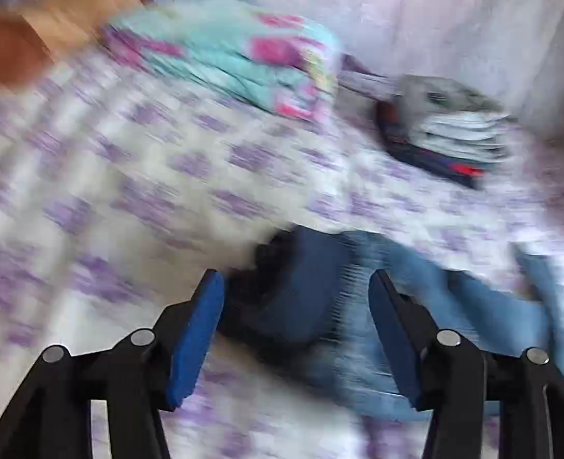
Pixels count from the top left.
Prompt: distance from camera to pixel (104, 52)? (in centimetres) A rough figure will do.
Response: 46 cm

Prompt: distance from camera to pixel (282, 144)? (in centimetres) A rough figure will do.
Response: 43 cm

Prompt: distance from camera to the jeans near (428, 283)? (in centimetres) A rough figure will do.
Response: 26 cm

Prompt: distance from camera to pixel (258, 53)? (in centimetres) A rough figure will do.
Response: 47 cm

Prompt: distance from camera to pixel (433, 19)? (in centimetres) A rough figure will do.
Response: 67 cm

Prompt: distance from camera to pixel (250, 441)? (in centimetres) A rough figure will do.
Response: 16 cm

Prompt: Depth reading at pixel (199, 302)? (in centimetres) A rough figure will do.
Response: 9 cm

